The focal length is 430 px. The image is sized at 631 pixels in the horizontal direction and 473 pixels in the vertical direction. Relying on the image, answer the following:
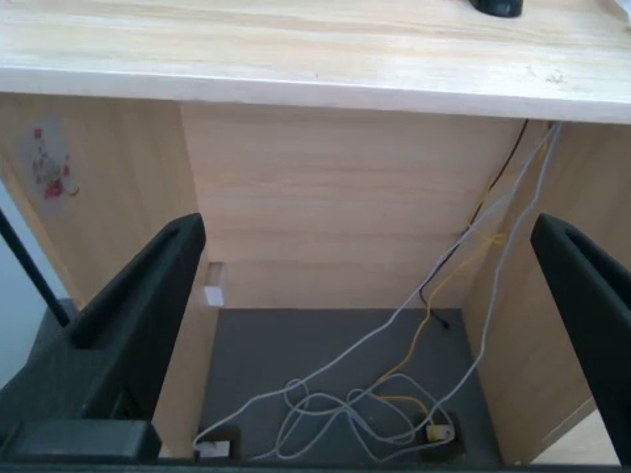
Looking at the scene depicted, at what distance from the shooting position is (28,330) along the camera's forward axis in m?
1.245

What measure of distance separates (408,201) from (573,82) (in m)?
0.704

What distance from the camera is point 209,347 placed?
3.843 ft

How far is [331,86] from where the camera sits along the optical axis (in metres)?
0.279

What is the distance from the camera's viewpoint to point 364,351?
1214mm

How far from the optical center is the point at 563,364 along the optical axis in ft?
2.738

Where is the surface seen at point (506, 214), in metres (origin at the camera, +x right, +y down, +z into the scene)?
(0.462, -0.052, 1.043)

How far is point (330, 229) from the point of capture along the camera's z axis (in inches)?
42.53

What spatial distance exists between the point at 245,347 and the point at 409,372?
45.1 cm

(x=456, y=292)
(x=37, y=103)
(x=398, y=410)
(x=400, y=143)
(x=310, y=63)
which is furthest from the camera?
(x=456, y=292)

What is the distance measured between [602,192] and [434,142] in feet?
1.066

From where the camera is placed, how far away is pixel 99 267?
0.512 metres

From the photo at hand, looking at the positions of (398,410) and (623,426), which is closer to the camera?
(623,426)

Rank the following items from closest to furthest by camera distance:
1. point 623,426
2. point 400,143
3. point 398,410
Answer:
point 623,426 → point 400,143 → point 398,410

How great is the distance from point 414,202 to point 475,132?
0.694 ft

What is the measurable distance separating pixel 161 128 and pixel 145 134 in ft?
0.278

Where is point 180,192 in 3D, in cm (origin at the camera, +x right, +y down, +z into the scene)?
(-25.5, -8.3, 85.8)

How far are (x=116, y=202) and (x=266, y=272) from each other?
0.652 metres

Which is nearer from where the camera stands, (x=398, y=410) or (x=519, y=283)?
(x=519, y=283)

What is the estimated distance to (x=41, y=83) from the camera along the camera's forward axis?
28.1 cm

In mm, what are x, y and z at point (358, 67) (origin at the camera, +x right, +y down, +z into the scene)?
(30, -116, 303)

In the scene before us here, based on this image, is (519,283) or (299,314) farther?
(299,314)

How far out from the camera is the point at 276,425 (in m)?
1.086
